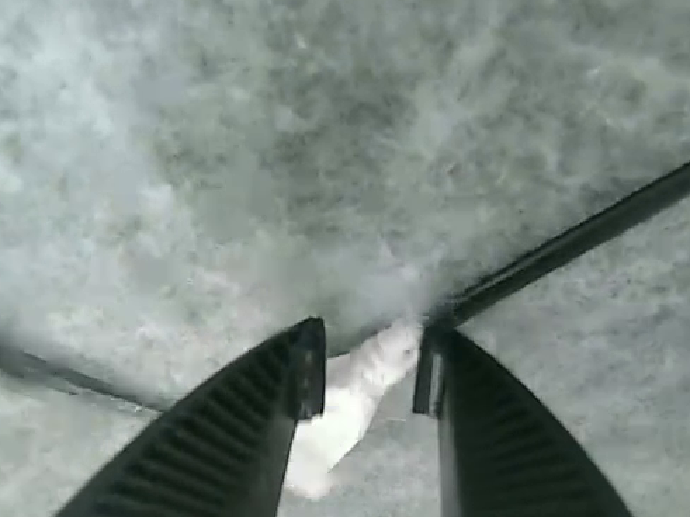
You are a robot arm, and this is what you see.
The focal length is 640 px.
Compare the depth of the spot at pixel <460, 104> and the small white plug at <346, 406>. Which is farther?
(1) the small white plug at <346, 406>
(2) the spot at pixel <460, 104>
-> 1
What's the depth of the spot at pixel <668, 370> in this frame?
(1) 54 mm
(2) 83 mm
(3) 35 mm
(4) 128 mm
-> 4
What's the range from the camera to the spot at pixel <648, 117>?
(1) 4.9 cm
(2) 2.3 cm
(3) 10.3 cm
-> 3
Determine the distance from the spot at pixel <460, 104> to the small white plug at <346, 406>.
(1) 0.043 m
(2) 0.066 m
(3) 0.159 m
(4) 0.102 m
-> 2
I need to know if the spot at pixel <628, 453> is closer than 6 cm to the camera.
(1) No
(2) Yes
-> 1
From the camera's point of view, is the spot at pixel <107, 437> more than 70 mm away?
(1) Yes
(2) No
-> 1
